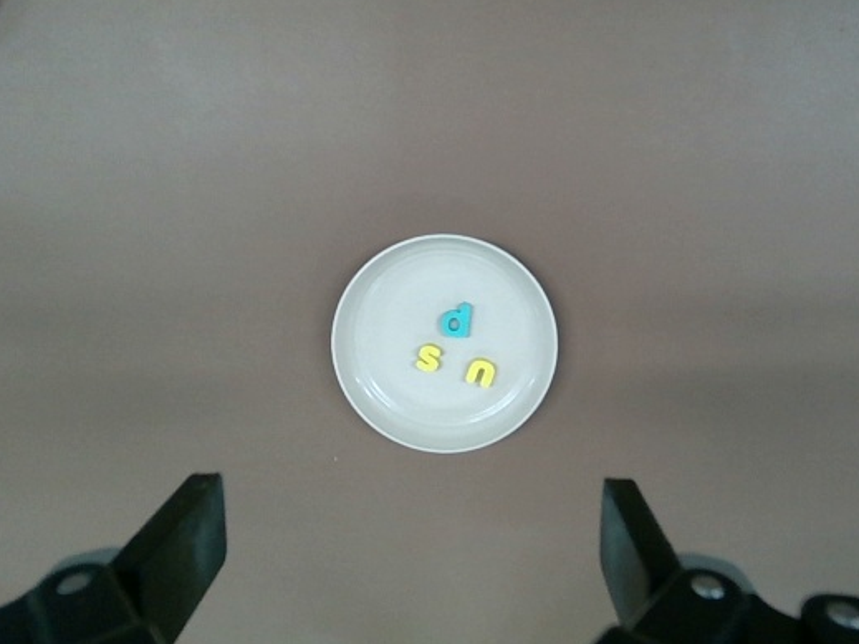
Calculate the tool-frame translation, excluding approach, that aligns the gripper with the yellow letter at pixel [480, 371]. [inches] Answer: Move 1.3 inches right and 3.5 inches down.
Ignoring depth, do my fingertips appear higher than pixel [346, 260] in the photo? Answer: No.
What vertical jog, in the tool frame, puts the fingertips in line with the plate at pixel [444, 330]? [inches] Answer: Move 2.0 inches down.
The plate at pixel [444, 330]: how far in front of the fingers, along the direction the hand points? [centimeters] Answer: Roughly 40.9 centimeters.
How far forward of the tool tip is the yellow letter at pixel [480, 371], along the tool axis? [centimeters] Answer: About 40.7 centimeters.
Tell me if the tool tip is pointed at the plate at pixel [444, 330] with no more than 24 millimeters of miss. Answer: No.
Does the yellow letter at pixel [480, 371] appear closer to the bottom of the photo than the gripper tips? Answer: No.
